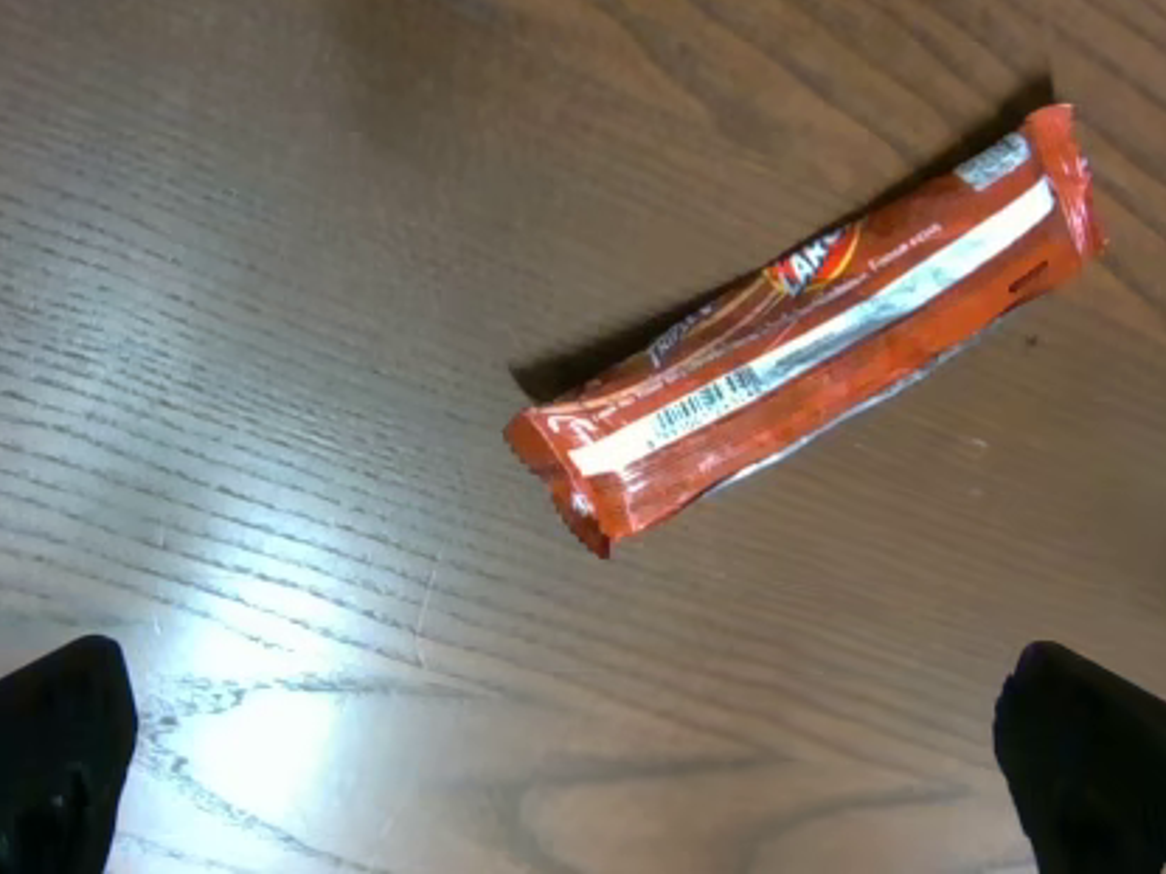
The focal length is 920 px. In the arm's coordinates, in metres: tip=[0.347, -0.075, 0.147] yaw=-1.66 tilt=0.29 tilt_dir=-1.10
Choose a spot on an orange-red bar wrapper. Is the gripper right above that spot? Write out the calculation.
Orange-red bar wrapper: pixel (844, 321)
Where the gripper would land: (410, 325)
Error right in the picture ≈ 0.112 m
Error up in the picture ≈ 0.001 m
Picture right, in the arm's axes = (cos(yaw), sin(yaw)) = (cos(-1.66), sin(-1.66)) = (-0.089, -0.996)
Picture up, in the arm's axes = (-sin(yaw), cos(yaw)) = (0.996, -0.089)
Move = error right * picture right + error up * picture up = 0.112 * (-0.089, -0.996) + 0.001 * (0.996, -0.089) = (-0.009, -0.112) m
New position = tip + move = (0.347, -0.075) + (-0.009, -0.112) = (0.338, -0.187) m
Distance to move = sqrt((-0.009)^2 + (-0.112)^2) = 0.112 m
Lined up (within 0.02 m)? 0.112 >= 0.02, so no
